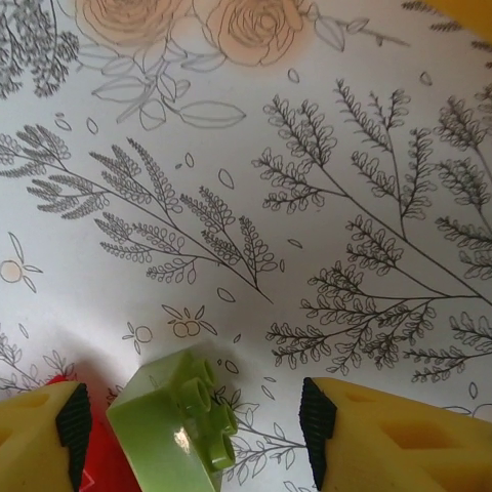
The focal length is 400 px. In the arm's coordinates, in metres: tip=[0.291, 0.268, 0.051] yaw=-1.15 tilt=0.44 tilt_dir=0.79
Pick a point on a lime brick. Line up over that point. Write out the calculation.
Lime brick: at (168, 424)
Where the gripper would land: (208, 362)
Gap right in the picture ≈ -0.008 m
Gap up in the picture ≈ -0.010 m
Picture right, in the arm's axes = (cos(yaw), sin(yaw)) = (cos(-1.15), sin(-1.15)) = (0.408, -0.913)
Picture up, in the arm's axes = (-sin(yaw), cos(yaw)) = (0.913, 0.408)
Move = gap right * picture right + gap up * picture up = -0.008 * (0.408, -0.913) + (-0.010) * (0.913, 0.408) = (-0.012, 0.003) m
Goal = tip + move = (0.291, 0.268) + (-0.012, 0.003) = (0.279, 0.271) m
Distance to move = sqrt((-0.012)^2 + 0.003^2) = 0.012 m
Lined up before the move (within 0.02 m)? 0.012 < 0.02, so yes
